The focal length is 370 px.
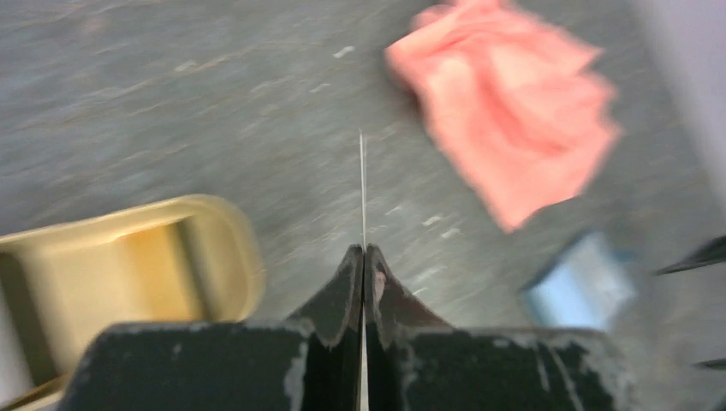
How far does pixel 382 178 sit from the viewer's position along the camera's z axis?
391mm

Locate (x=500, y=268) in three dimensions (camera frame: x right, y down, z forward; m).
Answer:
(0.153, 0.072, 0.429)

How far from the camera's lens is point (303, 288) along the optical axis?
327 mm

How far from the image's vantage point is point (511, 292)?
1.401 feet

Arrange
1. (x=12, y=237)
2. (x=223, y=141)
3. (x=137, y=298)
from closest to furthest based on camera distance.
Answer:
(x=12, y=237) < (x=137, y=298) < (x=223, y=141)

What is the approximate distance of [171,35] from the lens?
0.334 metres

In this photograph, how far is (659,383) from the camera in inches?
19.59

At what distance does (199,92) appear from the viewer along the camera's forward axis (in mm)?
332

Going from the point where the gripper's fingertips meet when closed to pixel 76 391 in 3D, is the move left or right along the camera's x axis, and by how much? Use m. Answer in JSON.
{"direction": "left", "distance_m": 0.022}

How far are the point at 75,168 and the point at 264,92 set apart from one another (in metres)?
0.166

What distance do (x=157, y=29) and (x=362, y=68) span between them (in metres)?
0.202

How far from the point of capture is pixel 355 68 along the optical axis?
1.354 feet

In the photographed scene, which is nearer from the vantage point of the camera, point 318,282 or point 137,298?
point 137,298

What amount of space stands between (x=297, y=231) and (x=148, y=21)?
23.0 centimetres

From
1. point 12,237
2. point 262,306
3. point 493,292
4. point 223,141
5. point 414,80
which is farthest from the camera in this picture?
point 493,292

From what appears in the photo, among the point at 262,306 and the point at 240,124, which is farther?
the point at 240,124

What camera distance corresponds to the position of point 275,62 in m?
0.372

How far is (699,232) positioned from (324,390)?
0.835m

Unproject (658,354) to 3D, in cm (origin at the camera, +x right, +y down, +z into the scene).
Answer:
(40.5, 20.6, 51.2)

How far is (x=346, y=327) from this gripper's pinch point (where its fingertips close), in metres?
0.078

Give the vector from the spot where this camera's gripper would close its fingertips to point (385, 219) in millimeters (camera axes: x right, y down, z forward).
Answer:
(19, -5, 231)

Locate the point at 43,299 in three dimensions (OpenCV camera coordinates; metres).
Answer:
(-0.220, 0.063, 0.248)

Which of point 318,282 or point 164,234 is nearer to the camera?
point 164,234

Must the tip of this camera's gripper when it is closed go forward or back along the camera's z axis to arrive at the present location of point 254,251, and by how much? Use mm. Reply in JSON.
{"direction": "forward", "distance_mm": 168}

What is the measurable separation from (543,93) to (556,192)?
0.396ft

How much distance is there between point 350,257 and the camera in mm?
125

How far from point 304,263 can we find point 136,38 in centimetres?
24.5
